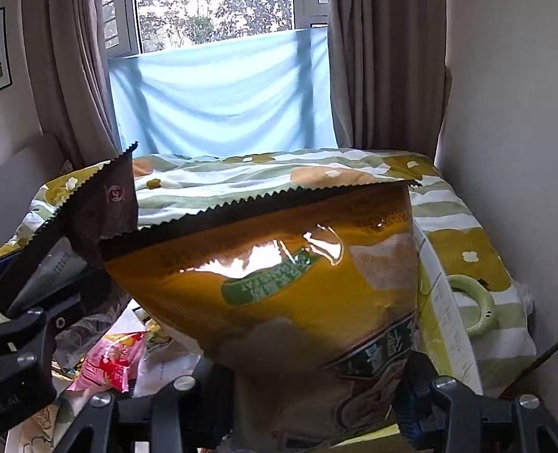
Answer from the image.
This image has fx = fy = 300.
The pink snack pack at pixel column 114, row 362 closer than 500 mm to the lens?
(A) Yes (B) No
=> (A)
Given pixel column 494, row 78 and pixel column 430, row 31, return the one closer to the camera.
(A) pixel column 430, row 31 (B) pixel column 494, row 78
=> (B)
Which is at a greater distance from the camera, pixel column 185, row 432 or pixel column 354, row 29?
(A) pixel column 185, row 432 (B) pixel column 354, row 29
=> (B)
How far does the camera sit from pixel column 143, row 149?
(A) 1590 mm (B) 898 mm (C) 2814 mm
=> (A)
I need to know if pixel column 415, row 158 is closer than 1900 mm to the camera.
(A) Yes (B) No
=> (A)
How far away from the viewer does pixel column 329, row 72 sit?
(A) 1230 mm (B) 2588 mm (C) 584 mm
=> (A)
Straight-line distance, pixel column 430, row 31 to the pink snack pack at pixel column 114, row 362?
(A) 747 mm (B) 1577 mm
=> (B)
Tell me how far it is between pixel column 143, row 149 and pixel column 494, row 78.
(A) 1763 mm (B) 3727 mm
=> (A)
